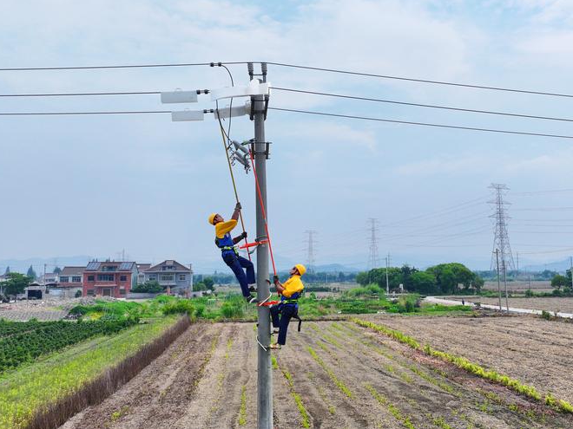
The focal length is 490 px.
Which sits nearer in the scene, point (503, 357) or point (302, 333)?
point (503, 357)

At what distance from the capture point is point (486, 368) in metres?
19.9

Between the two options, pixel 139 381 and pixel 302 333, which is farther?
pixel 302 333

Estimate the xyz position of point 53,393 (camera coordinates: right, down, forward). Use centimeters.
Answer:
(-736, 565, 1577)

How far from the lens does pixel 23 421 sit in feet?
41.8

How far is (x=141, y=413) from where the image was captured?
47.5 feet

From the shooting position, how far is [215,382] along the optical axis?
18.2 metres

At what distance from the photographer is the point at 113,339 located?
32.7 m

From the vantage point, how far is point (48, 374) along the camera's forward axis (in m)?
20.1

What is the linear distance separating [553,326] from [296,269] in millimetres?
31874

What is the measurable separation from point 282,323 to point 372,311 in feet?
144

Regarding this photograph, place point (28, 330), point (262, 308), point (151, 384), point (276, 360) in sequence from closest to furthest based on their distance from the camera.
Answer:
point (262, 308) < point (151, 384) < point (276, 360) < point (28, 330)

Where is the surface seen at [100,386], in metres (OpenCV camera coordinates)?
(-6.23, 5.76, 16.68)

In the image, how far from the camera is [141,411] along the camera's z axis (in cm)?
1475

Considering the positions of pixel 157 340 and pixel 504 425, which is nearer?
pixel 504 425

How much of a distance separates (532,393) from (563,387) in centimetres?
194

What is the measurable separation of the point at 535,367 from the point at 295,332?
15530 mm

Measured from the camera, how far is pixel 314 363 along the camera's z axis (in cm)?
2156

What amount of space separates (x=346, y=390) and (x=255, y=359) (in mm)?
7355

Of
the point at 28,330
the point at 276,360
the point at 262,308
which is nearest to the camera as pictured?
the point at 262,308

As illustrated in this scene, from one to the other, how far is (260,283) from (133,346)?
1939 cm

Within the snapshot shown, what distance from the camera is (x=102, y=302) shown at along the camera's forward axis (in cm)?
6072

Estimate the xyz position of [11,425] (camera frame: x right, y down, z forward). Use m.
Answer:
(-6.85, 5.29, 12.49)
